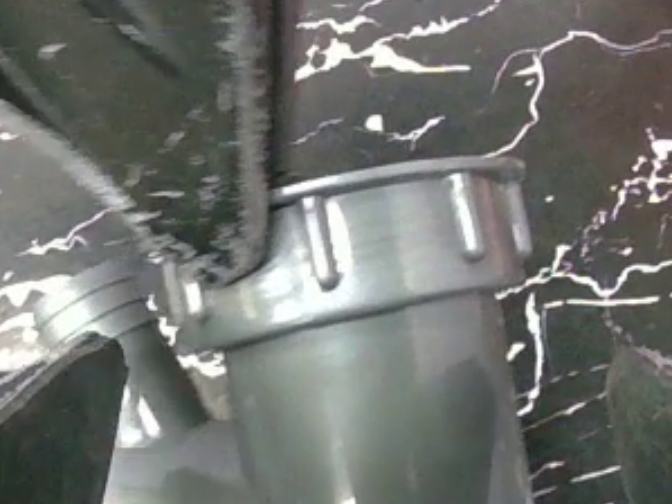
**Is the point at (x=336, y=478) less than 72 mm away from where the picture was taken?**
no

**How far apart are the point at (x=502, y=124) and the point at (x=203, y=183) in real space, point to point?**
194 mm

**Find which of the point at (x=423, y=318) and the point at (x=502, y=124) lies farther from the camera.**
the point at (x=502, y=124)

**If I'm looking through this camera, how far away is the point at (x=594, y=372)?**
266 mm

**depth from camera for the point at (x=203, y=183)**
122 mm

